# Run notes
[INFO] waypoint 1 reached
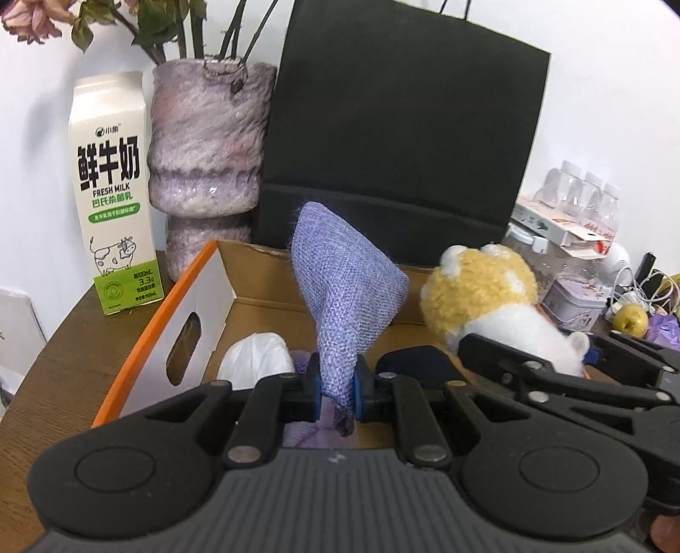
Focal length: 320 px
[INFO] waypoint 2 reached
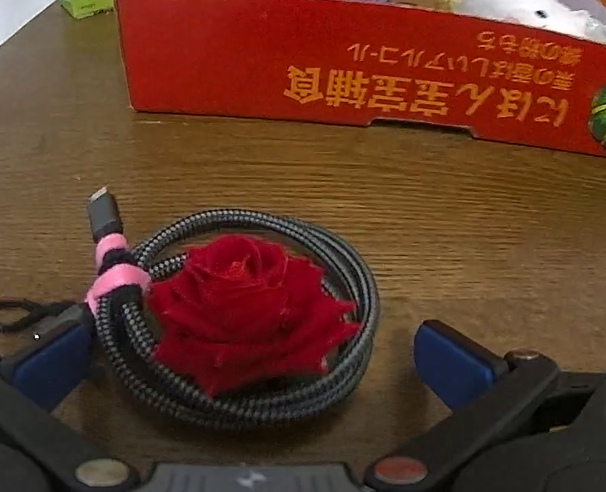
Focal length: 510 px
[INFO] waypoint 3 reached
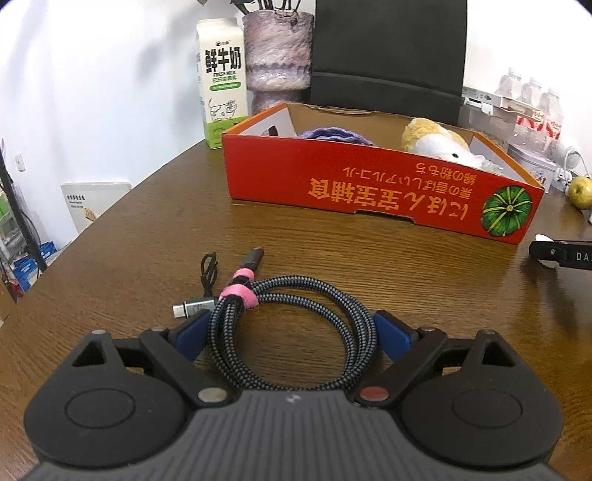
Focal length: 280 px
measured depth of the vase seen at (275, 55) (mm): 360
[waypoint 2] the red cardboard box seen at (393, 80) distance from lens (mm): 240
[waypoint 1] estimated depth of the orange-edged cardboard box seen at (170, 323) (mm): 194
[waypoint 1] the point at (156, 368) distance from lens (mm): 168
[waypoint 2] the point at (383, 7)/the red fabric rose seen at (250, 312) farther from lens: point at (383, 7)
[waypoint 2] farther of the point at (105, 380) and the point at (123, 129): point at (123, 129)
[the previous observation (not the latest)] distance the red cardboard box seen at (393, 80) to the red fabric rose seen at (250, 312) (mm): 159
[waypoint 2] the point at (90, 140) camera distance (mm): 244
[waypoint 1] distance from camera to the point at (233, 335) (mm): 279
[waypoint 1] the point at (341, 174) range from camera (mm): 275
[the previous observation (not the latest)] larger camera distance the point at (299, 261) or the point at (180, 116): point at (180, 116)
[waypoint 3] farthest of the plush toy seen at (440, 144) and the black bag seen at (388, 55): black bag
